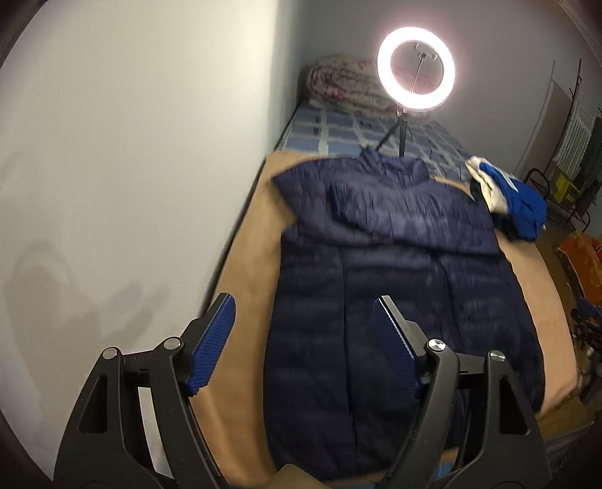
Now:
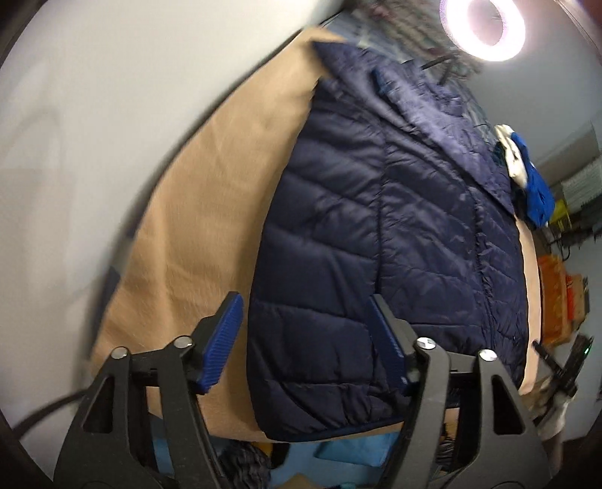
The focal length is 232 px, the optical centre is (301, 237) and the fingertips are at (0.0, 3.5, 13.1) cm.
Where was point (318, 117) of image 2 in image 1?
[286, 275]
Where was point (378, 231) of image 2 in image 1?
[345, 349]
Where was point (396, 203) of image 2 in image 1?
[359, 320]
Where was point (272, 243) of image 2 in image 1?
[270, 380]
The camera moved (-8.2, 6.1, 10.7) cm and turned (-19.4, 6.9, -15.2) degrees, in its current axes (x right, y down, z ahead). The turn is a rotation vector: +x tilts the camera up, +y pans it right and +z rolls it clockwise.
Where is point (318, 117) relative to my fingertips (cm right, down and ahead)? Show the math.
Match in image 1: (286, 275)
Lens distortion: too large to triangulate
Estimated depth ≈ 23.7 cm
Right of the camera ≈ 1.9 cm
Down from the camera ≈ -13.7 cm
Offset = (right, down, depth) - fingertips = (1.9, -13.7, 23.7) - (0.0, 3.5, 13.1) = (1.9, -17.2, 10.6) cm
Between the fingers? no
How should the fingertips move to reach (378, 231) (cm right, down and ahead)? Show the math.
Match in image 1: (345, 349)
Lens distortion: large, but it has little effect on this depth
With the camera's turn undone = (345, 349) rotated by (19.4, -6.9, 15.2) degrees = (296, 266)
Shift in x = 296 - 378 = -82 px
Pixels from centre = 296 - 301 = -5 px
Depth = (focal length * move right - pixels from centre * move ahead) / shift = (232 * (-8.2) - (-5) * 10.7) / (-82) = (-1902.4 - (-53.5)) / (-82) = -1848.9 / (-82) = 22.5 cm
Right of the camera ≈ 7.8 cm
Down from the camera ≈ -0.7 cm
Offset = (right, down, depth) - fingertips = (7.8, -0.7, 22.5) - (0.0, 3.5, 13.1) = (7.8, -4.2, 9.4) cm
Between the fingers? no
